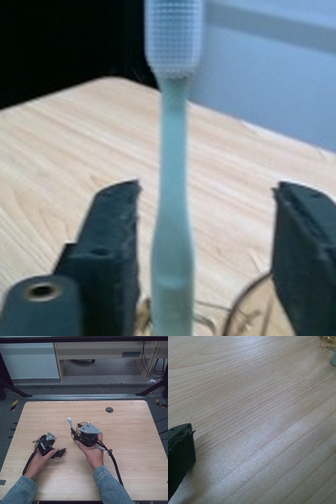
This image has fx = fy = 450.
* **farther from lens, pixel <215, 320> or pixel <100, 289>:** pixel <215, 320>
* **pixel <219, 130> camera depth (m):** 0.450
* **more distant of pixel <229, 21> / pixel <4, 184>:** pixel <229, 21>
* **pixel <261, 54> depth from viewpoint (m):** 1.521
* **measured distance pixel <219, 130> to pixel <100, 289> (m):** 0.387
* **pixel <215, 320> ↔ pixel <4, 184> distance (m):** 0.199
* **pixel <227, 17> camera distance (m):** 1.550
